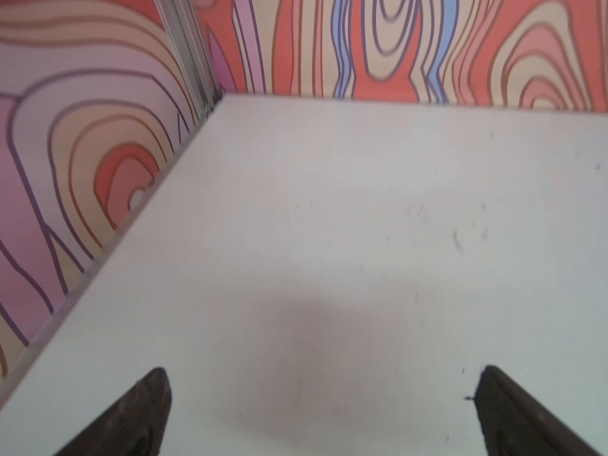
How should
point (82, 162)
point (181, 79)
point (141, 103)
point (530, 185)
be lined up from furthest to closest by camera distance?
point (181, 79) > point (141, 103) > point (82, 162) > point (530, 185)

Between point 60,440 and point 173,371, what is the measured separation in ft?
0.233

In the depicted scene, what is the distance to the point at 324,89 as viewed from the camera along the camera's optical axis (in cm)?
45.5

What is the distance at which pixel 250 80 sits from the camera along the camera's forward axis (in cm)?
47.6

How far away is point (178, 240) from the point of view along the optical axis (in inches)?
11.95

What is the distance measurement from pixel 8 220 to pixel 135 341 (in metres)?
0.149

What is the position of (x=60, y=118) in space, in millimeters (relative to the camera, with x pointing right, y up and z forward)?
(-226, 96, 302)

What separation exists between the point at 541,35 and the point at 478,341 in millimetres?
350

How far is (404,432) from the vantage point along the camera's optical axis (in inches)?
7.54

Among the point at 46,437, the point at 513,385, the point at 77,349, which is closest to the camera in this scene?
the point at 513,385

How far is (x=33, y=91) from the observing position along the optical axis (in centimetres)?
27.7

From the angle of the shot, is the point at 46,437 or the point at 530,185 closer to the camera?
the point at 46,437

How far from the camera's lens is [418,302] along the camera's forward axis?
238 millimetres

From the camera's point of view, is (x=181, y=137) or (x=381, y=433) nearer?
(x=381, y=433)

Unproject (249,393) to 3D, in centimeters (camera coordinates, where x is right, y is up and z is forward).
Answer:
(-3.5, -10.2, 21.7)

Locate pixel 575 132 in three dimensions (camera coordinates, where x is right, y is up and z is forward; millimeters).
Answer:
(311, 102, 332)

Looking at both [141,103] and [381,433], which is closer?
[381,433]

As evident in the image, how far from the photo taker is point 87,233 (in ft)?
1.130

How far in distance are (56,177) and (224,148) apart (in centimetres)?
16.1

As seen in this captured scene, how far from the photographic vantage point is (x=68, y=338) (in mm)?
256

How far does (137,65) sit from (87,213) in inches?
6.75

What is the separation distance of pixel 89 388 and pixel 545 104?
1.834 ft

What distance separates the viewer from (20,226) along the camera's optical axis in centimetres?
28.4
